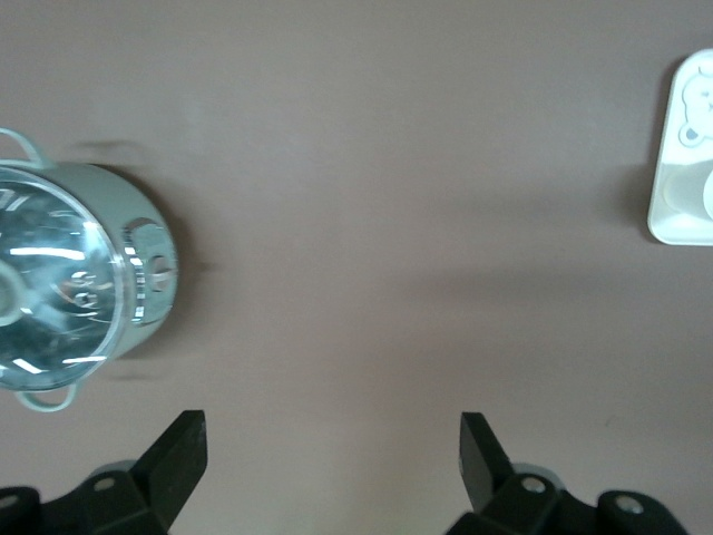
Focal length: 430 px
Measured in 3D, the distance from the spot at pixel (192,226) to the pot near (78,279) is 5.6in.
Between the pot near (78,279) and the spot at pixel (192,226), the nearer to the camera turns out to be the pot near (78,279).
Seen from the camera, the spot at pixel (644,32) lies at a depth of 19.3in.
Looking through the camera, the spot at pixel (666,329) is about 22.3in away.
The camera depth at the spot at pixel (381,91) is 20.3in.
In this image, the depth of the spot at pixel (670,313) is roughly 22.1in.
Measured from the camera, the spot at pixel (465,122) is 20.5in away.
